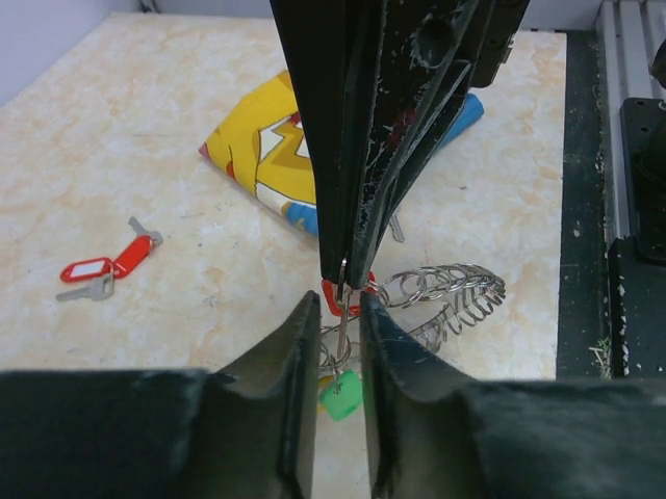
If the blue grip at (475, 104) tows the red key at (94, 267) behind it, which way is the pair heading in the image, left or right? Right
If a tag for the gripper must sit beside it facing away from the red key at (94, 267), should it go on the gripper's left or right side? Right
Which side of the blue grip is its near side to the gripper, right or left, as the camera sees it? Left
